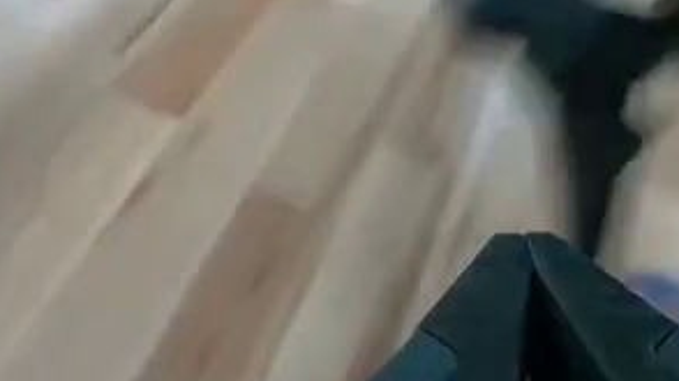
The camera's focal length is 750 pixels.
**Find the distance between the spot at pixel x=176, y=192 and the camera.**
The distance from the camera to the spot at pixel x=176, y=192 is 34.9 cm.

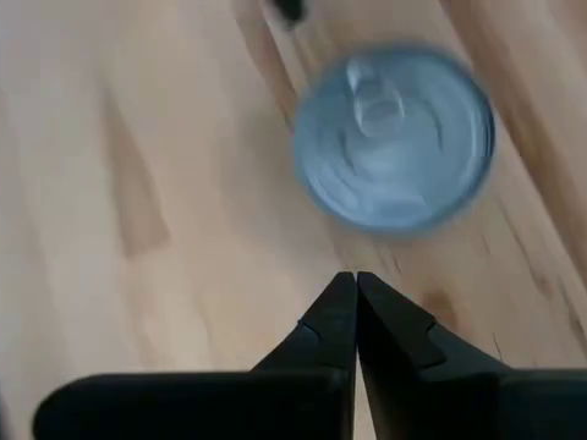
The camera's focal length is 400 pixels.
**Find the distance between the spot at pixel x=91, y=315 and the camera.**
The distance from the camera to the spot at pixel x=91, y=315 is 23.1 cm.

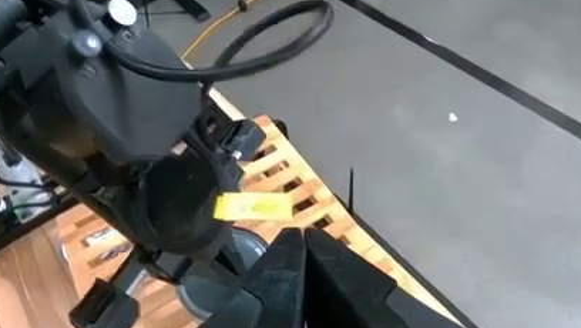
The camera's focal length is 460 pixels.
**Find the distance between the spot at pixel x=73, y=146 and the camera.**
The distance from the camera to the spot at pixel x=73, y=146 is 22.4 cm.

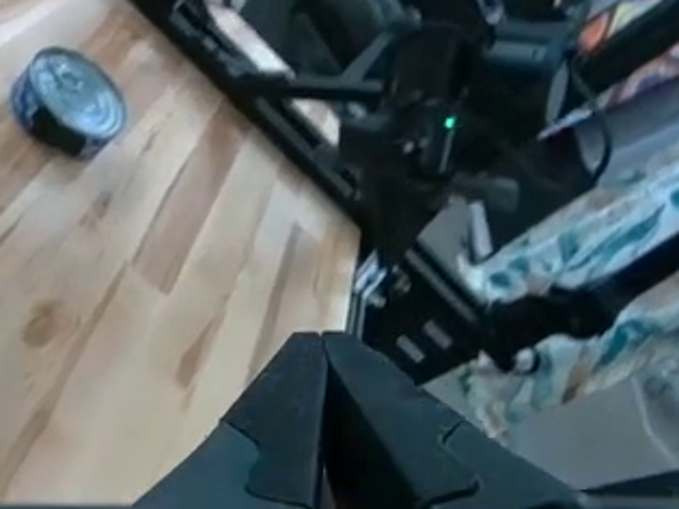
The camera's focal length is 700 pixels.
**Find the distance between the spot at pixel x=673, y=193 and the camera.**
The distance from the camera to the spot at pixel x=673, y=193 is 311.4 cm.

